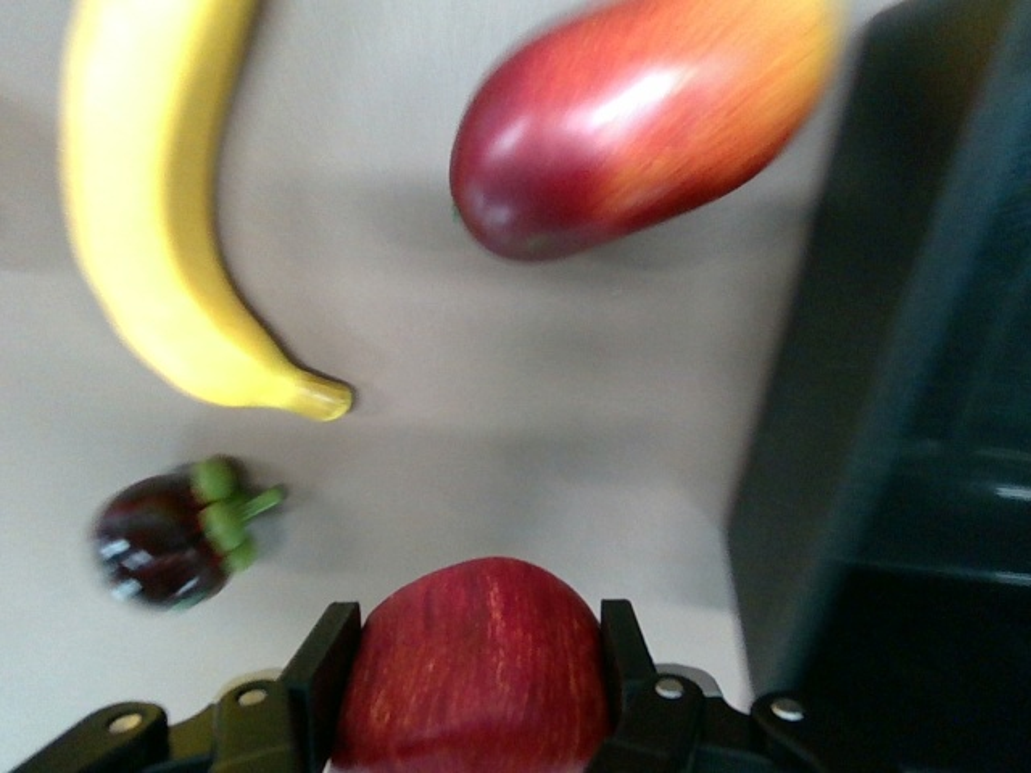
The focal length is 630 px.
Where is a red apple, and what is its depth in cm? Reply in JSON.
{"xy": [477, 669], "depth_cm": 11.9}
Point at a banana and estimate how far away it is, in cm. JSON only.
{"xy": [152, 65], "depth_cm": 18.6}
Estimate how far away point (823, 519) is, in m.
0.180
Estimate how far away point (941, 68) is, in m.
0.145
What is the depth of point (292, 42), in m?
0.211
